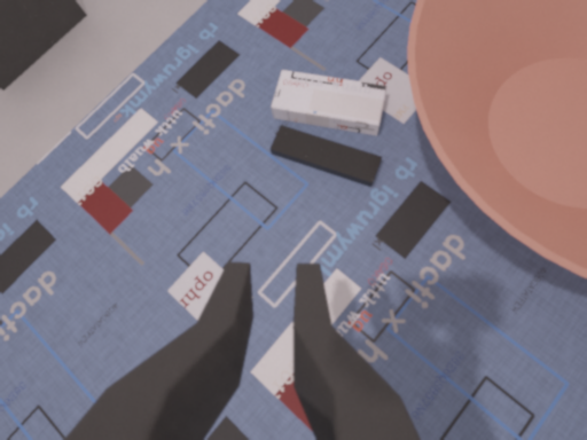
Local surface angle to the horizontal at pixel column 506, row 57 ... 47°
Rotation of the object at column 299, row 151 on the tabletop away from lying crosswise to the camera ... 22°
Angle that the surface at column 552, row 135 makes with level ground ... 0°
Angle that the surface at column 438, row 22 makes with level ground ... 50°
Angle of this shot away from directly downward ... 17°
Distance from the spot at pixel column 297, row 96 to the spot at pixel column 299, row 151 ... 4.1 cm
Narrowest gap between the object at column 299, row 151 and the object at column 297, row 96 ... 0.9 cm
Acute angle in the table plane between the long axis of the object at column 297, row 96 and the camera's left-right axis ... 14°
